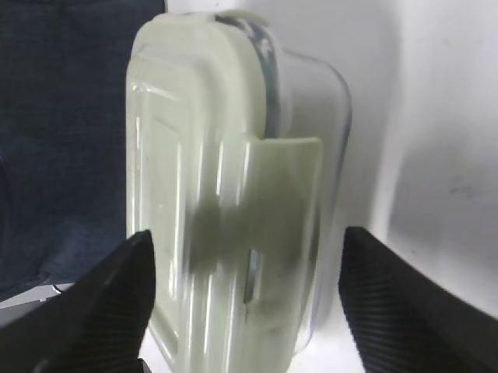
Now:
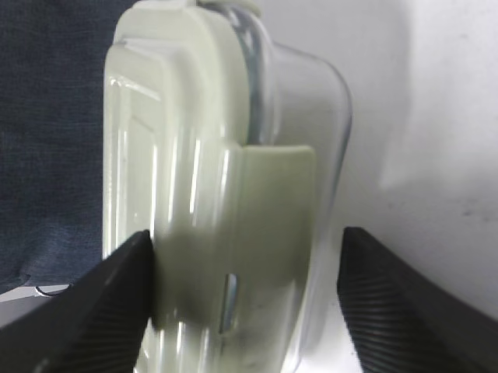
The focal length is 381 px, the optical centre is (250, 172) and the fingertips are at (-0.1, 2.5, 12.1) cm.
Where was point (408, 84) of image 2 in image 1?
[400, 82]
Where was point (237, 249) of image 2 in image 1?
[257, 228]
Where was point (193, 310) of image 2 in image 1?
[219, 284]
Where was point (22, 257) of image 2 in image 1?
[42, 255]
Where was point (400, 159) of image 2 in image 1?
[395, 148]
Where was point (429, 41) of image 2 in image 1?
[417, 42]
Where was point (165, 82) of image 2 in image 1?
[190, 87]
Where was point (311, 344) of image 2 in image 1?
[321, 318]
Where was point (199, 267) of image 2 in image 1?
[224, 246]
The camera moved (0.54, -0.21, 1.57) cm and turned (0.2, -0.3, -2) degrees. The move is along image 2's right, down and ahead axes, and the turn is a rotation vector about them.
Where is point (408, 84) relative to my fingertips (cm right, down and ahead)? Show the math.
In image 1: (400, 82)
Lens distortion: small
Without the rotation = (400, 82) rotated by (-0.2, 0.3, 2) degrees = (405, 89)
Shift in y = 89 - 84 = 5 px, too small to triangulate
Depth by eye ~ 11.4 cm
Right of the camera = (x - centre x) * depth / focal length = (408 - 250) * 11.4 / 381 = 4.7 cm
Down from the camera = (y - centre y) * depth / focal length = (84 - 172) * 11.4 / 381 = -2.6 cm
Offset = (right, down, depth) - fingertips = (4.7, -2.6, 11.4) - (-0.1, 2.5, 12.1) = (4.8, -5.1, -0.7) cm
Between the fingers? no
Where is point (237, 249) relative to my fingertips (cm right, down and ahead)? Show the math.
In image 1: (257, 228)
Lens distortion: small
Without the rotation = (257, 228) rotated by (-0.2, 0.3, 2) degrees = (257, 230)
Shift in x = 257 - 237 = 20 px
Pixels from centre = 257 - 250 = 7 px
Depth = (focal length * move right - pixels from centre * move ahead) / shift = (381 * 0.54 - 7 * 1.57) / 20 = (205.74 - 10.99) / 20 = 194.75 / 20 = 9.7 cm
Right of the camera = (x - centre x) * depth / focal length = (237 - 250) * 9.7 / 381 = -0.3 cm
Down from the camera = (y - centre y) * depth / focal length = (249 - 172) * 9.7 / 381 = 2.0 cm
Offset = (right, down, depth) - fingertips = (-0.3, 2.0, 9.7) - (-0.1, 2.5, 12.1) = (-0.2, -0.5, -2.4) cm
Between the fingers? maybe
